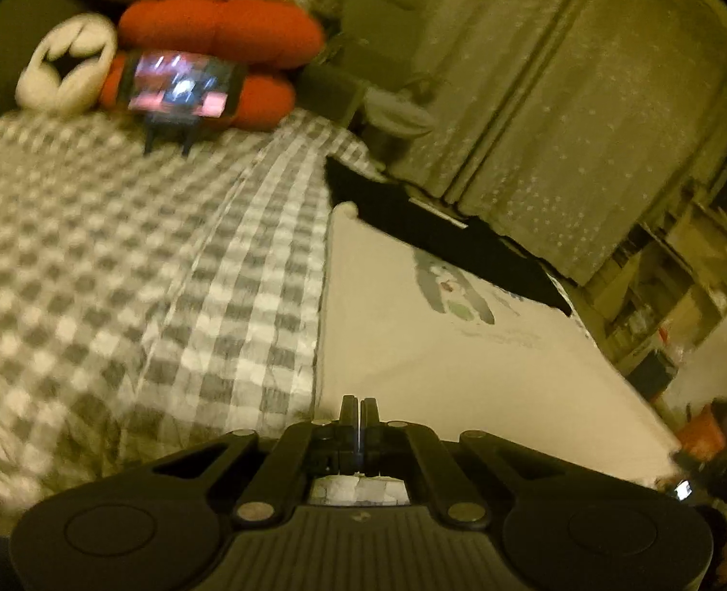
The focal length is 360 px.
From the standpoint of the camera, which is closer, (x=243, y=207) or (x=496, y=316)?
(x=243, y=207)

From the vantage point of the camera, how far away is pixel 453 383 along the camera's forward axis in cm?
28.8

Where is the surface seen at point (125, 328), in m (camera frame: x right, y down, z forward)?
(-0.157, 0.019, 0.200)

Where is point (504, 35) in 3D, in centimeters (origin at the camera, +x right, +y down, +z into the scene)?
(78.4, -147.8, 152.1)

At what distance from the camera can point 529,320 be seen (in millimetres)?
442

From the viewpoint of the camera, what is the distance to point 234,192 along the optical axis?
0.37 m

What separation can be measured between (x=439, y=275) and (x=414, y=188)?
1.82 m

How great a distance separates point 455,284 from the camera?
0.42 metres

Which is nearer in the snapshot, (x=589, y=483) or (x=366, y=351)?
(x=589, y=483)

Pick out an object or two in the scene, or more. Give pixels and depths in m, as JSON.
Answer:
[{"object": "cream printed cotton T-shirt", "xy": [453, 354], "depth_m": 0.316}]

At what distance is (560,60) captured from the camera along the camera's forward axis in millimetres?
1510

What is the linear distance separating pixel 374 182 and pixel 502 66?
1.77 metres

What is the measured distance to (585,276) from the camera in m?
2.25

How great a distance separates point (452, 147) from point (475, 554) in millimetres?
2170

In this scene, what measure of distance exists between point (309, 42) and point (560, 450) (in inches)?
27.52

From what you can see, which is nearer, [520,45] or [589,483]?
[589,483]

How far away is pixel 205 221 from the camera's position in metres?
0.32

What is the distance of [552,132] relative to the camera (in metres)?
1.77
